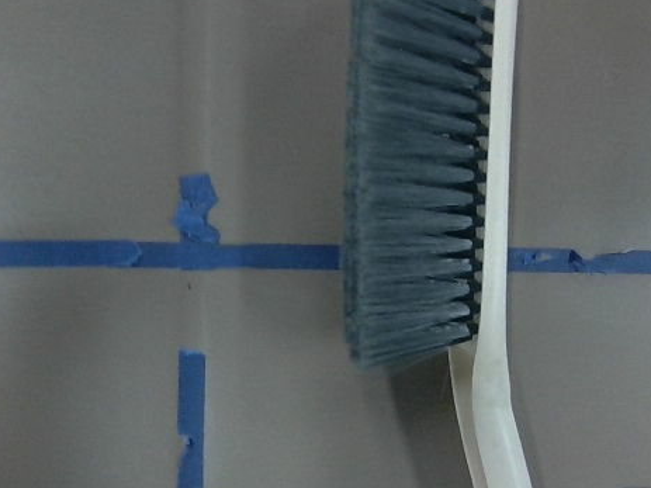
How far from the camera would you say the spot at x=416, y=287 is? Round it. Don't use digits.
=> Twenty-four centimetres.
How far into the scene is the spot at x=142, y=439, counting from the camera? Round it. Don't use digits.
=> Twenty-five centimetres.
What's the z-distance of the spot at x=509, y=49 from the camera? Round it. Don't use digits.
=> Twenty-five centimetres.
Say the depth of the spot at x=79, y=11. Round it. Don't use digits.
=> Twenty-four centimetres.
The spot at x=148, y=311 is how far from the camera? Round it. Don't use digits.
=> Twenty-five centimetres.
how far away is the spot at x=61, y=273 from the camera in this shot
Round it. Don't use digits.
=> Twenty-five centimetres.
